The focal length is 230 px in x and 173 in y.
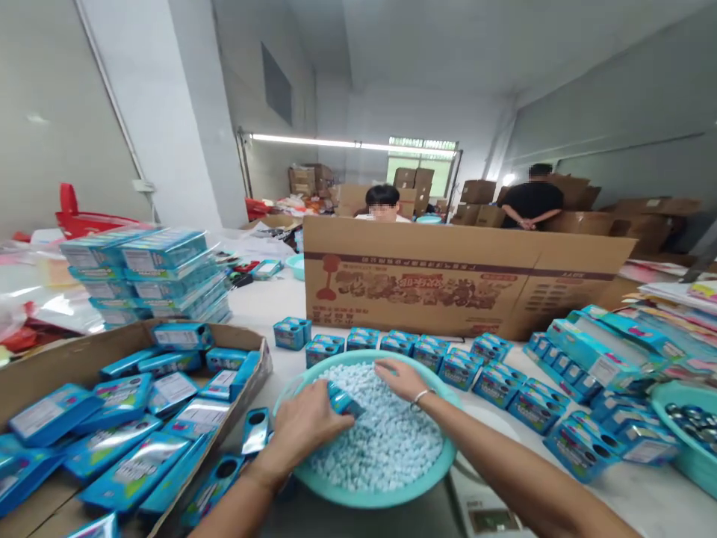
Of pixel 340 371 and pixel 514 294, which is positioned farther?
pixel 514 294

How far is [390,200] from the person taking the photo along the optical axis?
121.8 cm

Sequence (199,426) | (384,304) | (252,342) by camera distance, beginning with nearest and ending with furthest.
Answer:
(199,426) → (252,342) → (384,304)

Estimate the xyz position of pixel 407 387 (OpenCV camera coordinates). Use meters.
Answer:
(0.088, 0.278, 0.408)

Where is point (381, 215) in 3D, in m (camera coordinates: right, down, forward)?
(0.130, -0.378, 1.255)

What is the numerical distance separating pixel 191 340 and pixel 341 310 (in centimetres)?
39.6

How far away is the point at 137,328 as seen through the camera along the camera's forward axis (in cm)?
63.4

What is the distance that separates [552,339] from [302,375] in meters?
0.711

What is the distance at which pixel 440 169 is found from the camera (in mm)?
7283

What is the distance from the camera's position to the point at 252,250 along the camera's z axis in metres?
1.579

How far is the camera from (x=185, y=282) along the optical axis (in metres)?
0.654

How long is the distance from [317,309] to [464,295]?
0.492m

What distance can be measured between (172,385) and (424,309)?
68.2 cm

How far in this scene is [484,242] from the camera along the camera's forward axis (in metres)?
0.629

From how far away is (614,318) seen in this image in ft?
1.858

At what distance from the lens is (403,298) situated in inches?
29.24

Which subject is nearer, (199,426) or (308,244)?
(199,426)

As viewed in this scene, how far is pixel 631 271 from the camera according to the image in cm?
90.0

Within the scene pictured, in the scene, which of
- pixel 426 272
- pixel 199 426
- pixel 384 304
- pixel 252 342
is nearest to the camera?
pixel 199 426

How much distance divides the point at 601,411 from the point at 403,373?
20.52 inches

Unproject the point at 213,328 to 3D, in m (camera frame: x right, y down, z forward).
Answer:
(-0.351, 0.195, 0.616)

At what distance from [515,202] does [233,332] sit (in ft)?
10.801
